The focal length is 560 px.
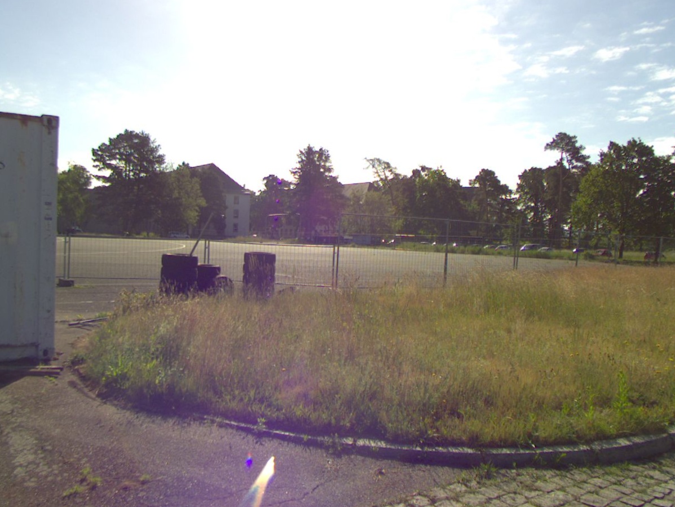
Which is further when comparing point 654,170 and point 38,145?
point 654,170

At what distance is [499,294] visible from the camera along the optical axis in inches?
434

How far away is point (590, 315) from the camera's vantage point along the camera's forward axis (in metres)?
9.69

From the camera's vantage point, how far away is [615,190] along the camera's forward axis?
58518 mm

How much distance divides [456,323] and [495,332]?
1.16 meters

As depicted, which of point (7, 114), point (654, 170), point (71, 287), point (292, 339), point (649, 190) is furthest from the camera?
point (649, 190)

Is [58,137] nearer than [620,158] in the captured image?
Yes

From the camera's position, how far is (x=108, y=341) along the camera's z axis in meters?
6.31

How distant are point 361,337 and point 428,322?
1.41 metres

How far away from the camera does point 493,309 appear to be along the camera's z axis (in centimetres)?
967

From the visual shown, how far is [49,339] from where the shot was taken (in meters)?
6.83

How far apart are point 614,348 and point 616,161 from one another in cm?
5814

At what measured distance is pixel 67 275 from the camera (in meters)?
14.9

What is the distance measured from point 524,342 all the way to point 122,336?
4.78 m

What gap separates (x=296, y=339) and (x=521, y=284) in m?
5.89

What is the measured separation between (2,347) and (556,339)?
21.8ft

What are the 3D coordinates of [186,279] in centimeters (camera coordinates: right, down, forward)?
(-281, 47, 1013)

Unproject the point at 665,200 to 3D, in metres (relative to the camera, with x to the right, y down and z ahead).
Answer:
(29.03, -4.57, 54.32)

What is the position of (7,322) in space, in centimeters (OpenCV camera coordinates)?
(-353, 71, 561)

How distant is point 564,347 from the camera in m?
6.77

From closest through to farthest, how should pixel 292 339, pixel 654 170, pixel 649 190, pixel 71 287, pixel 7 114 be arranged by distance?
1. pixel 7 114
2. pixel 292 339
3. pixel 71 287
4. pixel 654 170
5. pixel 649 190

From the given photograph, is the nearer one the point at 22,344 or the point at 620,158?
the point at 22,344

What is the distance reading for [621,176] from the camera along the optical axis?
58799mm
